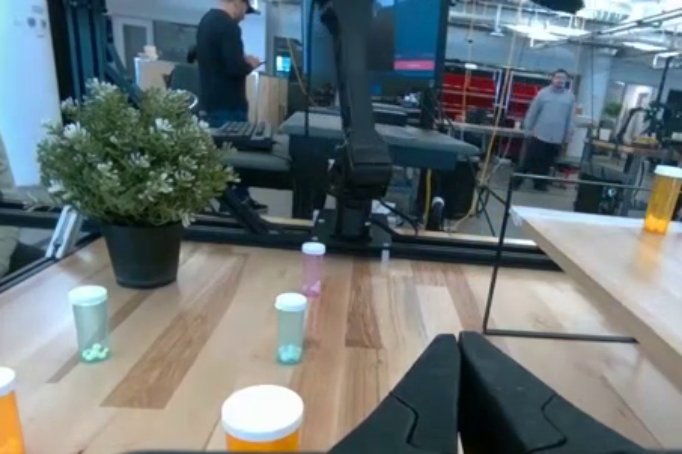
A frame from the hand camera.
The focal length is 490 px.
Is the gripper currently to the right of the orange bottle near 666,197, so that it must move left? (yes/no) no
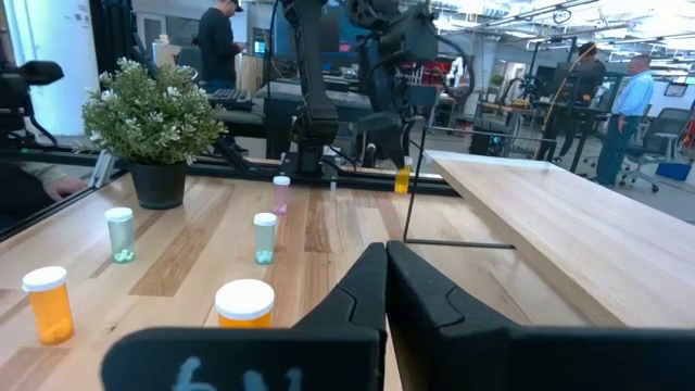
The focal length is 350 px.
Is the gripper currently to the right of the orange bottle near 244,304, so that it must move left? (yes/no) yes
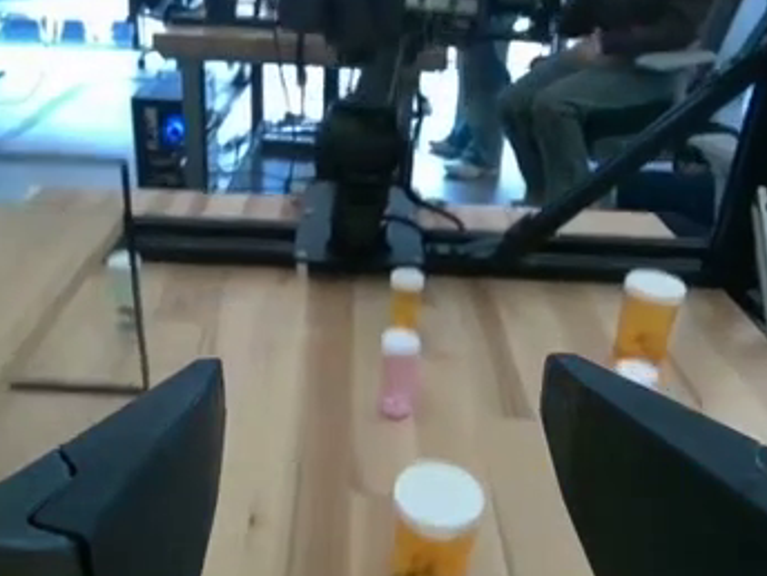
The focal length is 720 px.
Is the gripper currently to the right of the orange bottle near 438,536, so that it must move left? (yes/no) no
